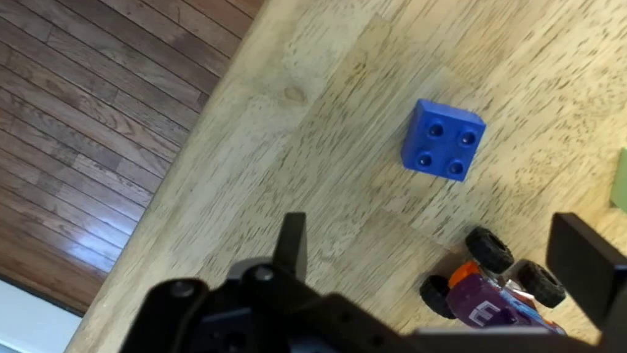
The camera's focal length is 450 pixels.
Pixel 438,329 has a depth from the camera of 0.1 metres.
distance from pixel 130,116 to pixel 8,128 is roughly 0.4 metres
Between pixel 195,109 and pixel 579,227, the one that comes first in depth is pixel 579,227.
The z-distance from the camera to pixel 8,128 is 1.3 metres.
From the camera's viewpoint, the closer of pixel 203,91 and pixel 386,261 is pixel 386,261.
